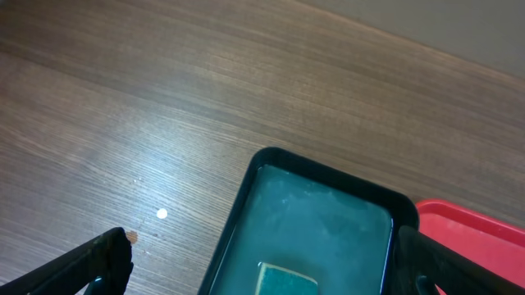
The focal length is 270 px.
distance, fingertips to the green sponge located at (x=281, y=282): 18.2 centimetres
